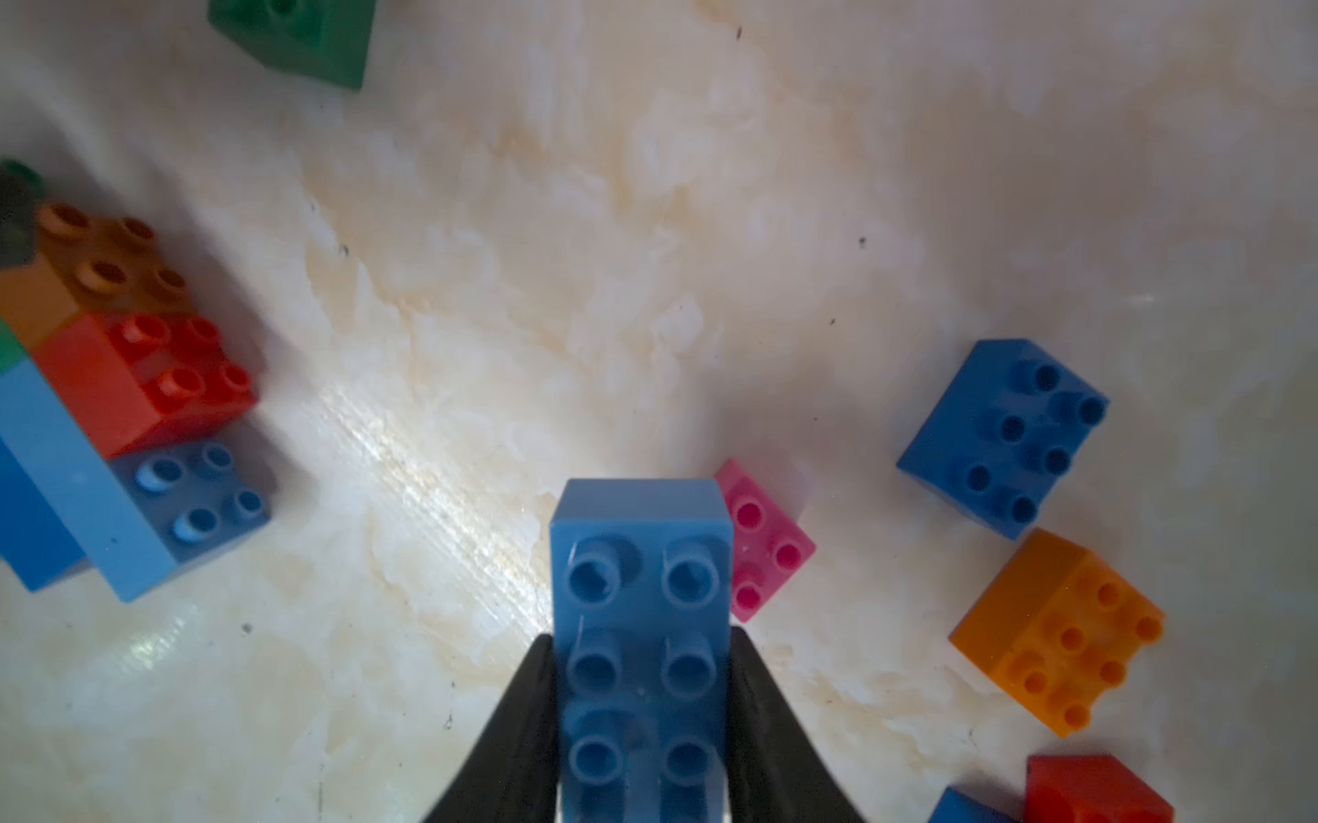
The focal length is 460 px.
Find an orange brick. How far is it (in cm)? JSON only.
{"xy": [1059, 624], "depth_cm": 14.2}
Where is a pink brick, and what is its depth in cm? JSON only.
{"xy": [776, 546], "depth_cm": 13.3}
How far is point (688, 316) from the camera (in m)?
0.151
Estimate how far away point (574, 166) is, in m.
0.147
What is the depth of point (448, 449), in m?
0.152
